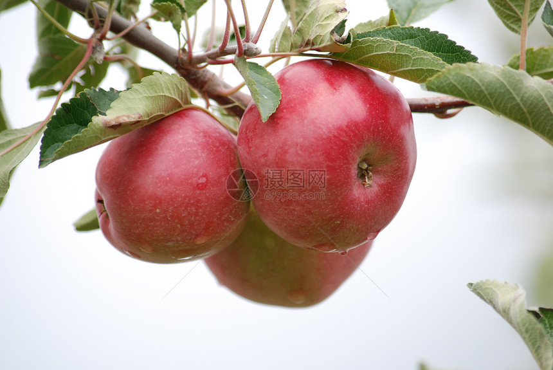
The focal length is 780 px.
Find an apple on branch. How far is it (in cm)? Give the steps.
Location: (329, 154)
Edges: (314, 248), (346, 63)
Span in pixels = √((346 - 314)² + (248 - 63)²) = 188 px
Actual span ≈ 7.8 cm
Depth = focal length × actual span / span in pixels = 780 × 7.8 / 188 = 32.4 cm
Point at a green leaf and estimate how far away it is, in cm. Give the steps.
Location: (121, 114)
Edges: (42, 157), (186, 82)
Span in pixels = √((186 - 42)² + (157 - 82)²) = 162 px
Actual span ≈ 6.8 cm
Depth = focal length × actual span / span in pixels = 780 × 6.8 / 162 = 32.7 cm
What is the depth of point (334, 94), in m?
0.321
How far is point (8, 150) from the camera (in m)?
0.371
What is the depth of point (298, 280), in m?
0.419
